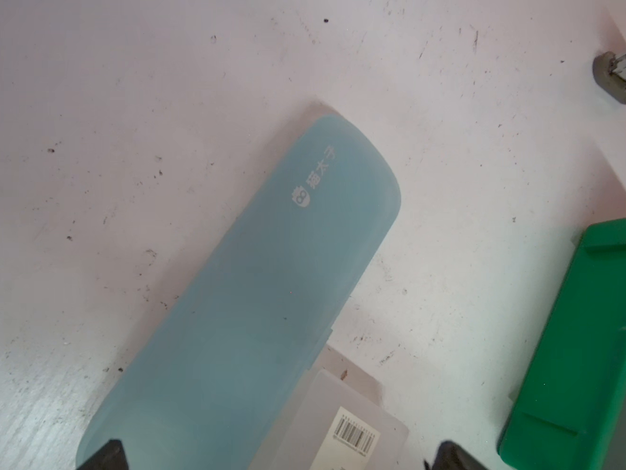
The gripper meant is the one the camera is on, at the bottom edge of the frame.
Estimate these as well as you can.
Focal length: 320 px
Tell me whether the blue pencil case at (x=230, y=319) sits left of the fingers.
yes
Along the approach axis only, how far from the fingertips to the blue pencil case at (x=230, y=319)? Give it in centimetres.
approximately 6.9 cm
